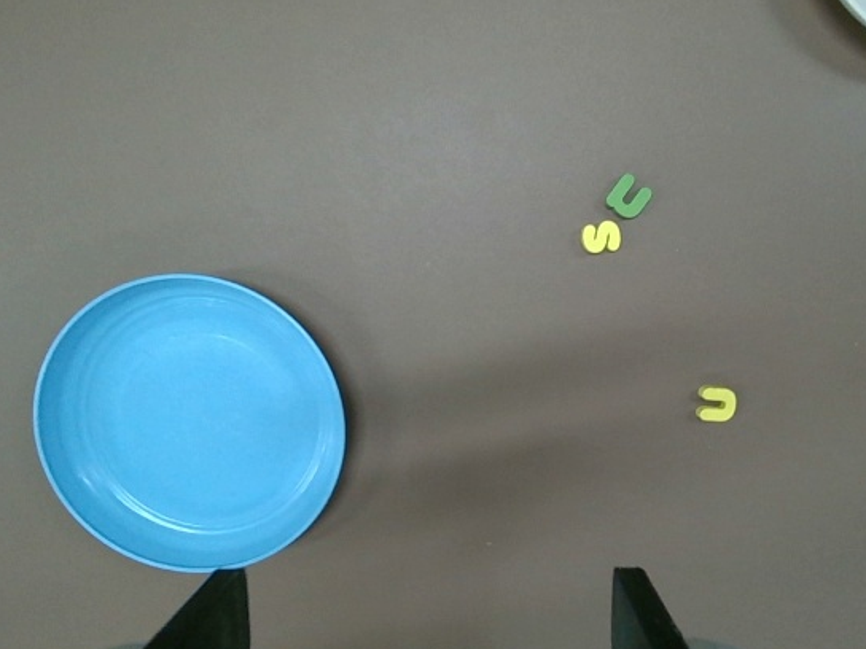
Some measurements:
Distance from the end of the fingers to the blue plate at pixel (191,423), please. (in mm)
Distance is 304 millimetres.
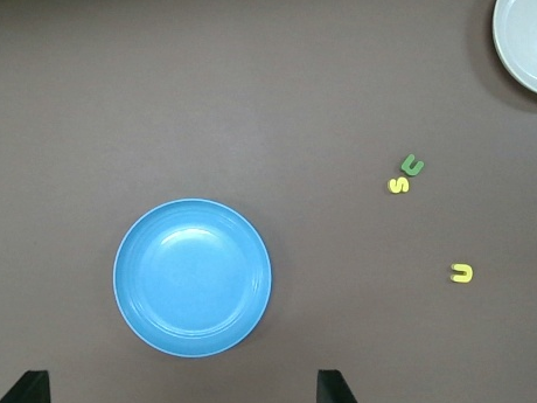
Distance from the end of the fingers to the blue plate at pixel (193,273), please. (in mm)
Distance is 419 millimetres.
